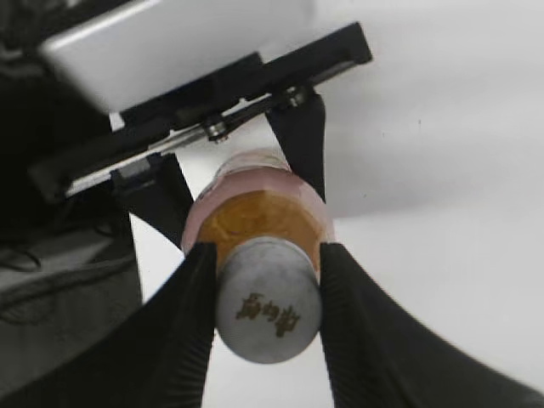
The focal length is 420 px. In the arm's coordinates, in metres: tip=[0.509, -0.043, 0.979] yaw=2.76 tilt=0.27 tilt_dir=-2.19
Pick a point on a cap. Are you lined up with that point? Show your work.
Cap: pixel (268, 297)
Spot straight below the gripper: (270, 276)
Error right in the image ≈ -0.003 m
Error up in the image ≈ 0.001 m
Image right, in the arm's axes = (cos(yaw), sin(yaw)) = (cos(2.76), sin(2.76)) = (-0.928, 0.372)
Image up, in the arm's axes = (-sin(yaw), cos(yaw)) = (-0.372, -0.928)
Move = error right × image right + error up × image up = -0.003 × (-0.928, 0.372) + 0.001 × (-0.372, -0.928) = (0.002, -0.002) m
Goal = tip + move = (0.509, -0.043) + (0.002, -0.002) = (0.511, -0.045) m
Distance to move = √(0.002² + (-0.002)²) = 0.003 m
Lined up (within 0.02 m)? 0.003 < 0.02, so yes
